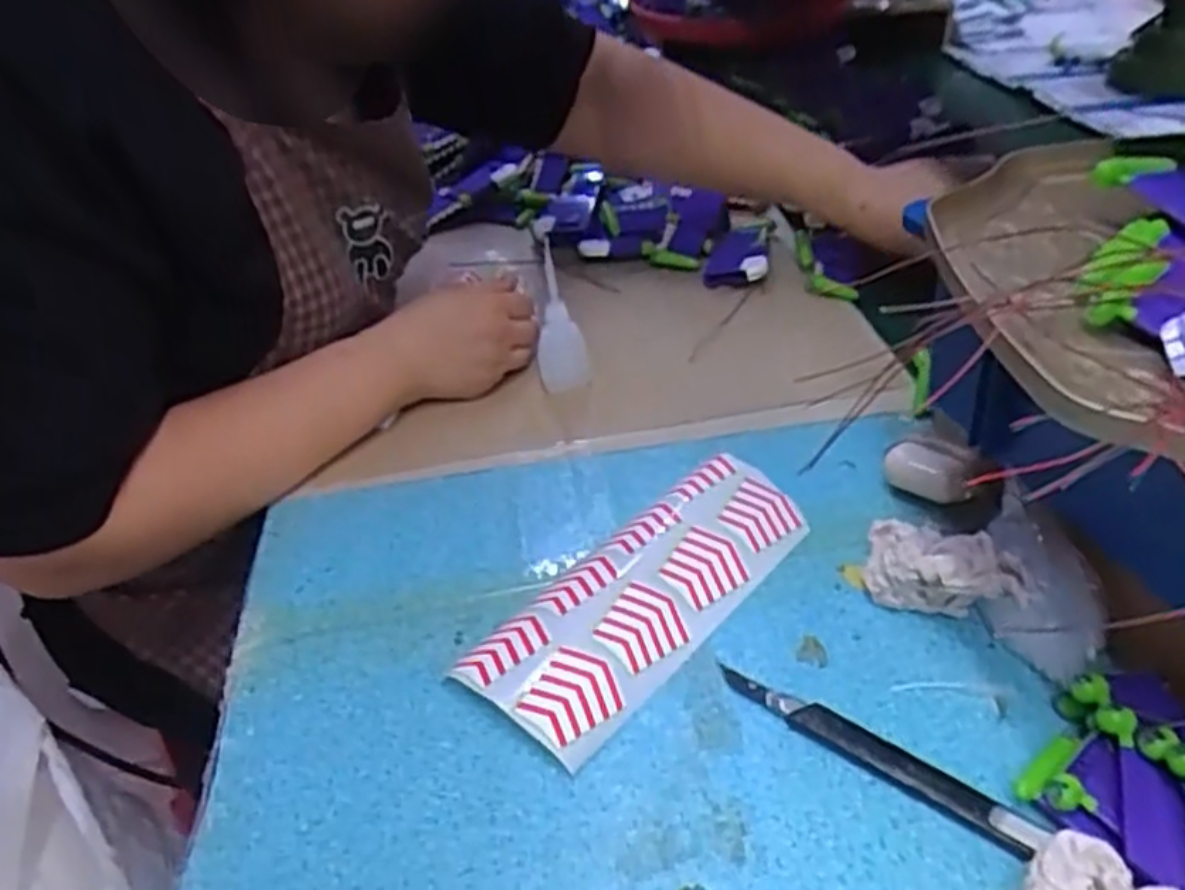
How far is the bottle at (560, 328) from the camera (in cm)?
66.3
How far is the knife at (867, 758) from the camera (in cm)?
41.3
